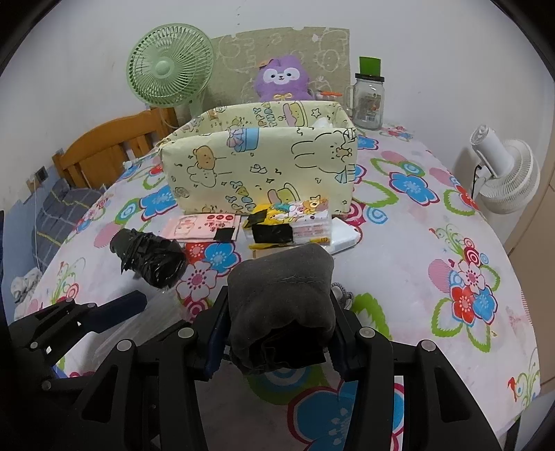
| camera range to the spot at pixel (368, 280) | 16.5 centimeters |
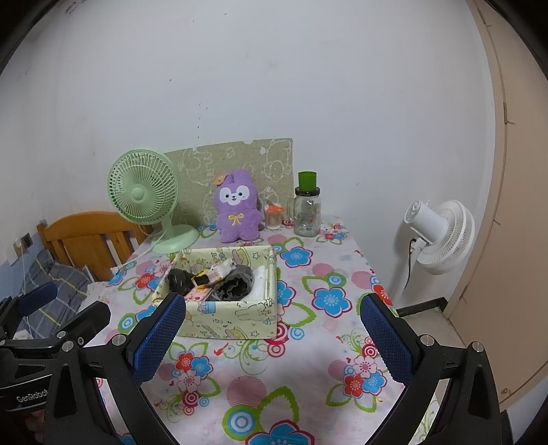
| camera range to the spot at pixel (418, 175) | 66.9 centimeters |
